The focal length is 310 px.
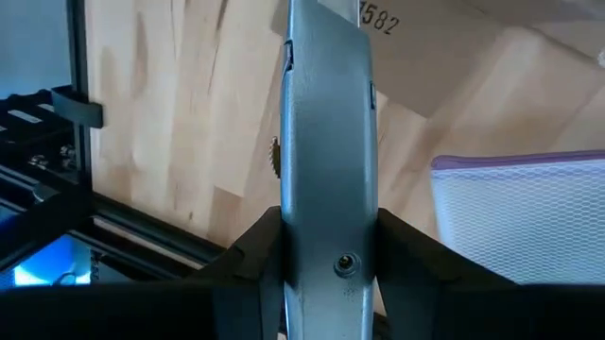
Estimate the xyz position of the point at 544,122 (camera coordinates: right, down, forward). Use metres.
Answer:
(0.180, -0.035, 0.226)

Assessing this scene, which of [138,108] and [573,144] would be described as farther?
[138,108]

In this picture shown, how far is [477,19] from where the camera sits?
0.691ft

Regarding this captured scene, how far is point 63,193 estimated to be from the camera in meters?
0.36

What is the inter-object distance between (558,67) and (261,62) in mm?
218

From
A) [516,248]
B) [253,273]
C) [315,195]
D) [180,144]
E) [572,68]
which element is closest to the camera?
[253,273]

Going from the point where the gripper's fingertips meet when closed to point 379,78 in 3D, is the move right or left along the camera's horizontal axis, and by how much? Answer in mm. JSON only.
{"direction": "right", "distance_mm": 51}

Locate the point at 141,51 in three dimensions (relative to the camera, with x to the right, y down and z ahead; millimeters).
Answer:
(-149, -109, 284)

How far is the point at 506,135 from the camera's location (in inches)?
9.32

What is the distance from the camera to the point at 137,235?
1.178 ft

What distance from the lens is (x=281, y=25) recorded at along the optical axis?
0.800 feet

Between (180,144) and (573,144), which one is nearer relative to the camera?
(573,144)

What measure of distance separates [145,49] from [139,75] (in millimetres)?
26

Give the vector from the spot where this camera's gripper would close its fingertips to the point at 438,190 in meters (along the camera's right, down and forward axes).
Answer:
(0.101, -0.001, 0.142)

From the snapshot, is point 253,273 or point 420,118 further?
point 420,118

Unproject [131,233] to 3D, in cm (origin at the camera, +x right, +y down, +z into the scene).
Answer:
(-19.9, 7.6, 35.9)

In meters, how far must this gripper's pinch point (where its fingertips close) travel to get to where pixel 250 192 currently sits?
0.22

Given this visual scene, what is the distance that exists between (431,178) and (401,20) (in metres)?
0.12

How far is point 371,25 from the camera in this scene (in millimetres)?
228

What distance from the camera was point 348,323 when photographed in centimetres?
8.9

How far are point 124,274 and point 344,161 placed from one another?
1.271ft

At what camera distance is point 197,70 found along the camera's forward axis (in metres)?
0.28

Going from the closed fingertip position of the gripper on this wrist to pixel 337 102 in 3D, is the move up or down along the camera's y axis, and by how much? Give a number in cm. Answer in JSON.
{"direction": "up", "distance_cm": 3.7}

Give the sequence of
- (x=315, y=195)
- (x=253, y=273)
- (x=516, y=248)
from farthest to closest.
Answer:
1. (x=516, y=248)
2. (x=315, y=195)
3. (x=253, y=273)

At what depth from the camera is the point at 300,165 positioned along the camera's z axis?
86 millimetres

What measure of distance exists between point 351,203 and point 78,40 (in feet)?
1.10
